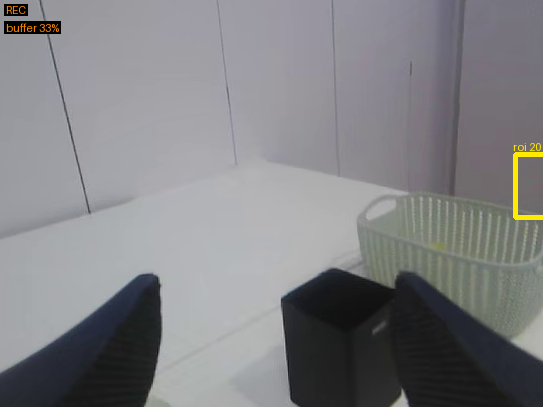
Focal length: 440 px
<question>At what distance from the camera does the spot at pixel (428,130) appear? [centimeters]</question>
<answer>It's roughly 172.4 cm from the lens.</answer>
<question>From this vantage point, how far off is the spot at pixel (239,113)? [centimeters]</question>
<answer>Maybe 114.7 cm.</answer>
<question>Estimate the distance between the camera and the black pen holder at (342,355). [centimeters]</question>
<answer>The depth is 34.3 cm.</answer>
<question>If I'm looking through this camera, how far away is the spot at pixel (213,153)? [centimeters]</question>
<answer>Estimated at 112.7 cm.</answer>
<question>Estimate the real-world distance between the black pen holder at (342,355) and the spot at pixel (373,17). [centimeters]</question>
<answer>~128.7 cm</answer>
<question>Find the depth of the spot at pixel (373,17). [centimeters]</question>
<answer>The camera is 138.3 cm from the spot at pixel (373,17).</answer>
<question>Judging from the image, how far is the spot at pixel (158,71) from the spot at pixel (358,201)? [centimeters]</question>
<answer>~53.3 cm</answer>
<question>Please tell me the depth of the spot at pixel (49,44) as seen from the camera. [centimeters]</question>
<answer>I'd say 84.3 cm.</answer>
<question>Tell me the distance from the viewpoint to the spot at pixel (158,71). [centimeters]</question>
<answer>Depth: 98.6 cm.</answer>
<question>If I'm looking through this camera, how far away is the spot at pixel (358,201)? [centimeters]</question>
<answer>Maybe 91.2 cm.</answer>
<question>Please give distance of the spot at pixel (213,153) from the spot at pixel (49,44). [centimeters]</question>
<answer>About 43.8 cm.</answer>
